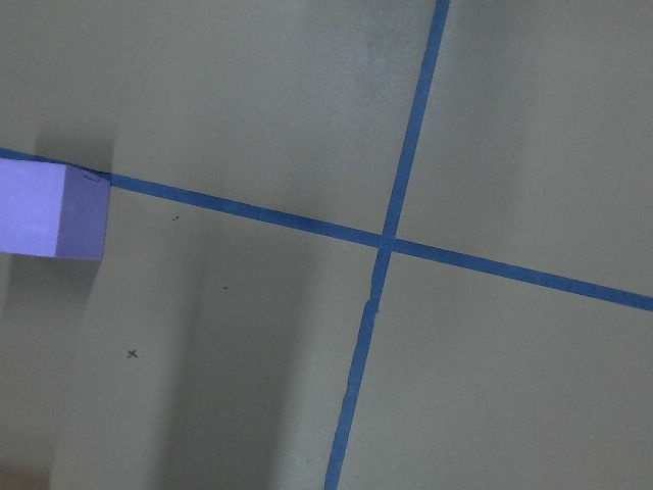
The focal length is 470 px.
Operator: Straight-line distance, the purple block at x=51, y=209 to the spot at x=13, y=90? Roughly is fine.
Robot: 13cm
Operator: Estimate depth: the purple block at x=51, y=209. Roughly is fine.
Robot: 30cm
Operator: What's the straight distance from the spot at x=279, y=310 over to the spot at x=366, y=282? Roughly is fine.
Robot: 7cm
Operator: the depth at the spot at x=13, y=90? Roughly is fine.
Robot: 36cm
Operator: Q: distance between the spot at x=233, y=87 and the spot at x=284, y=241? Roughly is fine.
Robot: 12cm
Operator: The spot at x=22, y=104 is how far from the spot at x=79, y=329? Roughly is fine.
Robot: 18cm
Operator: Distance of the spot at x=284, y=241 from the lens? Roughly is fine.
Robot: 35cm
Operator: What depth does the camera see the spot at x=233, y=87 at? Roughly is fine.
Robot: 36cm
